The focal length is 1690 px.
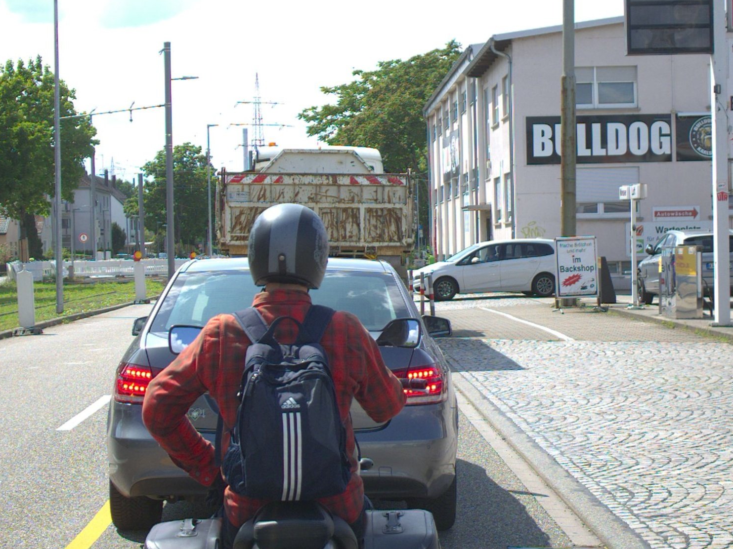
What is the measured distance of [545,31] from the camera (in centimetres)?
4930

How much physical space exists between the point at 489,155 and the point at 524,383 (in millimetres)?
45294

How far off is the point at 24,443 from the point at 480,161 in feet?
180

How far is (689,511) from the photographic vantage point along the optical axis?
969 centimetres

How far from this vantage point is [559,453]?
1237cm

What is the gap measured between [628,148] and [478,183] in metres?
16.8

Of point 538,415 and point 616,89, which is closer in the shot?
point 538,415

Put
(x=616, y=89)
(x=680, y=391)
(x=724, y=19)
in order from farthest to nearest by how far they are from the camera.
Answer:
(x=616, y=89)
(x=724, y=19)
(x=680, y=391)

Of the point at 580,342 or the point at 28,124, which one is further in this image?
the point at 28,124

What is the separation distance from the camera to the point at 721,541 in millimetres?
8618

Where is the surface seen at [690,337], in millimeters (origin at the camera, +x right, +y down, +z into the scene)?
(4670, 912, 24448)

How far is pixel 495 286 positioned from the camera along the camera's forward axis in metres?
46.3

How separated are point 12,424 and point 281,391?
10.5 meters

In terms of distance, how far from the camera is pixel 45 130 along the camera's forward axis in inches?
3012

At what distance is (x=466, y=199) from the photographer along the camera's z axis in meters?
72.4

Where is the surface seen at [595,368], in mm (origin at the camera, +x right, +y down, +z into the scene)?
(2707, 1103, 19996)

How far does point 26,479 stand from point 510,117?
45.6 meters

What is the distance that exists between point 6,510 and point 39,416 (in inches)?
215

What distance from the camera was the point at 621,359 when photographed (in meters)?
21.2

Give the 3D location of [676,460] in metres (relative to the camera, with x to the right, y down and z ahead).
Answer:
(2.14, 1.28, 11.71)

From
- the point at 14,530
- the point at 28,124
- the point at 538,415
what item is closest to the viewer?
the point at 14,530

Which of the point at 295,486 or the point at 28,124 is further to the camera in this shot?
the point at 28,124

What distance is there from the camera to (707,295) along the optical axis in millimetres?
28391
